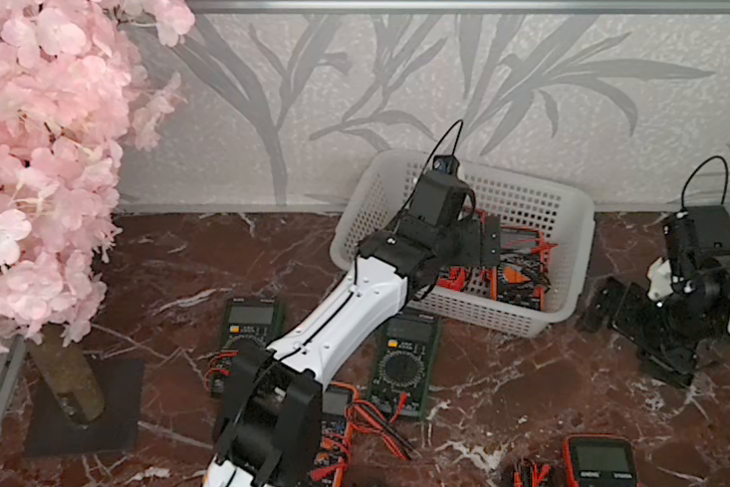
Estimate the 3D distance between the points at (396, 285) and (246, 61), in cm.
46.5
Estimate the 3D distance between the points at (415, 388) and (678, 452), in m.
0.352
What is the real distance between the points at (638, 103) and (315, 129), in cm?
50.1
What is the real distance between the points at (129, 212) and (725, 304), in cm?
94.8
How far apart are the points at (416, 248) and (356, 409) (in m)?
0.235
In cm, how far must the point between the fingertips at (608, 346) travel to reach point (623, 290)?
10.6
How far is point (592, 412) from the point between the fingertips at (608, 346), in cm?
13.3
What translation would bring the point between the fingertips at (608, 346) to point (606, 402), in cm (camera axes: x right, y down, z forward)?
2.9, 8.8, 9.9
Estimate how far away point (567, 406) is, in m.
1.007
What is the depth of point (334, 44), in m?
1.044
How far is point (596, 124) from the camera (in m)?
1.159
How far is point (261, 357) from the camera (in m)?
0.701
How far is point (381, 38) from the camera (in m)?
1.035
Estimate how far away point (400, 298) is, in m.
0.811
